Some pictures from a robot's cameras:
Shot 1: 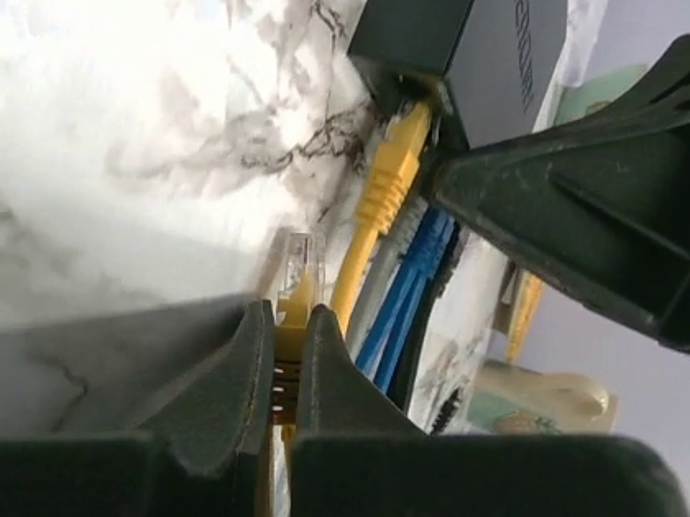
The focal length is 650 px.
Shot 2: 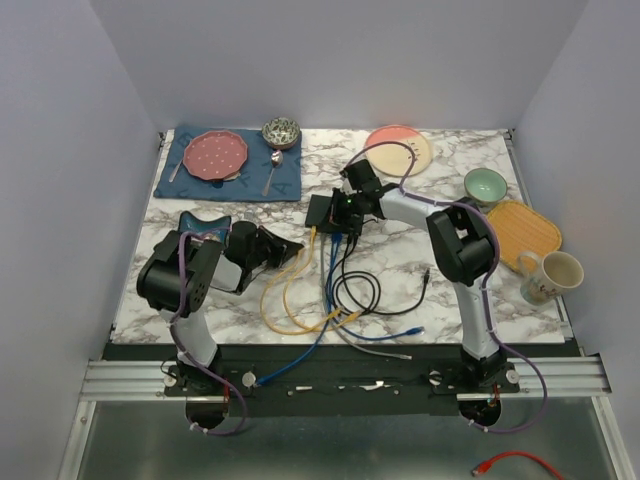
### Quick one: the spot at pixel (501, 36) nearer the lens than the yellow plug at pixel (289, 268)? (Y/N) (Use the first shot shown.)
N.

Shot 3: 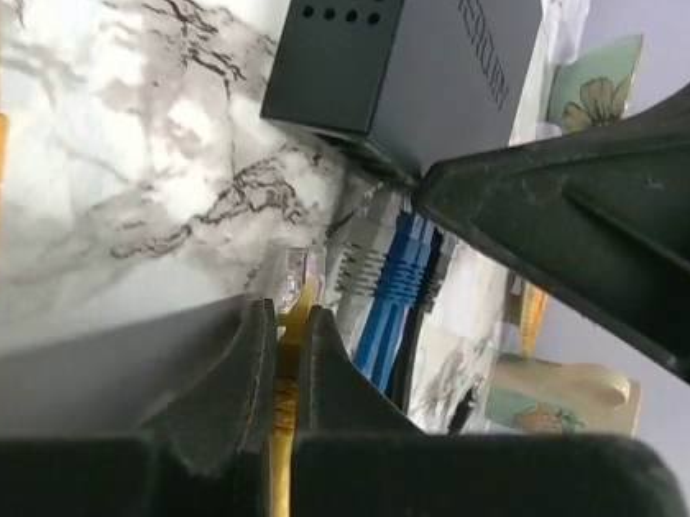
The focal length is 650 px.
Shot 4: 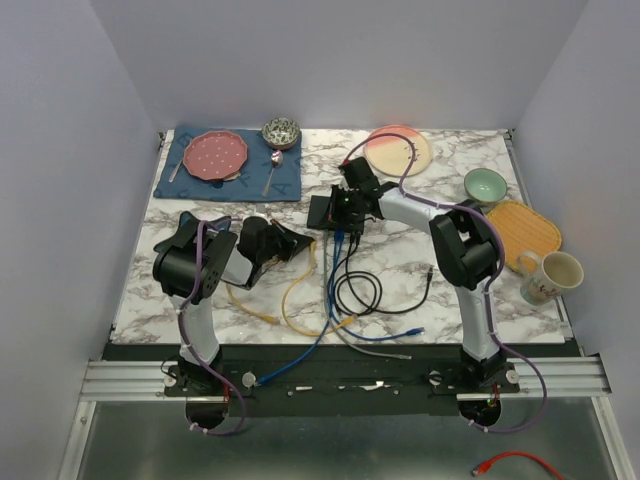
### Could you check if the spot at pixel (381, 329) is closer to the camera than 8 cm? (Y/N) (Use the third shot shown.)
N.

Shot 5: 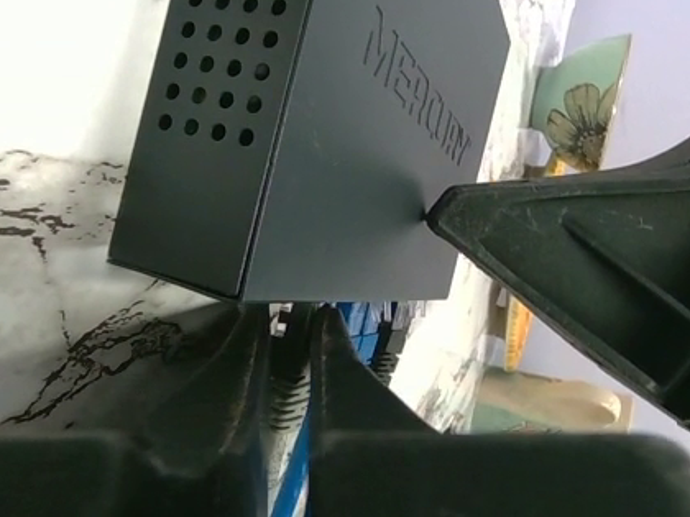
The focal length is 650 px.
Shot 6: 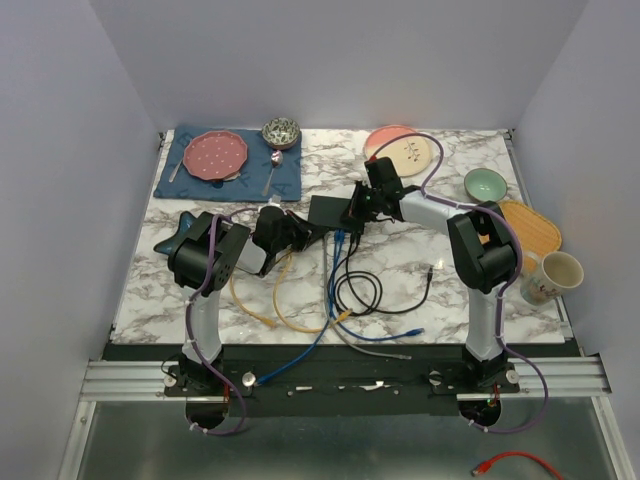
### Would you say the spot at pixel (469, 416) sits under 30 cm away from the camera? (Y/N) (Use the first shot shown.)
N.

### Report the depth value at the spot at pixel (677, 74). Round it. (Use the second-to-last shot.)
Estimated at 67 cm.

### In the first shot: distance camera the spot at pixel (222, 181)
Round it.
12 cm from the camera.

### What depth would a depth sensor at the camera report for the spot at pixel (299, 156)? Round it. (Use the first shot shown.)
About 15 cm from the camera.

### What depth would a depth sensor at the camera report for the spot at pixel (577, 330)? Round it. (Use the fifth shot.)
Looks like 18 cm.

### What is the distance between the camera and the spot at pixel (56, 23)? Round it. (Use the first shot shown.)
It's roughly 8 cm from the lens.

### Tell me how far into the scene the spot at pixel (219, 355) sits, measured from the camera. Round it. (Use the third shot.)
That's 14 cm.

